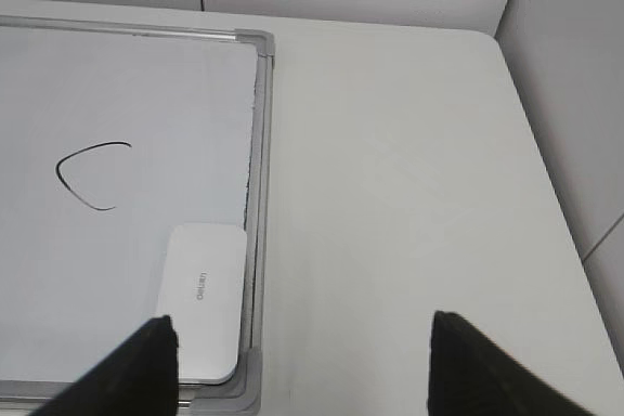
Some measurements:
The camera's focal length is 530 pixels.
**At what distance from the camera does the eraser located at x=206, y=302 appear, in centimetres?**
39.0 centimetres

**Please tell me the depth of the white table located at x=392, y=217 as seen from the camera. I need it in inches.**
19.5 inches

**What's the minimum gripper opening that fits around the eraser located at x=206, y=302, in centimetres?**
6.0 centimetres

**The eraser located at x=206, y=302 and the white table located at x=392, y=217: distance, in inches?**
7.8 inches

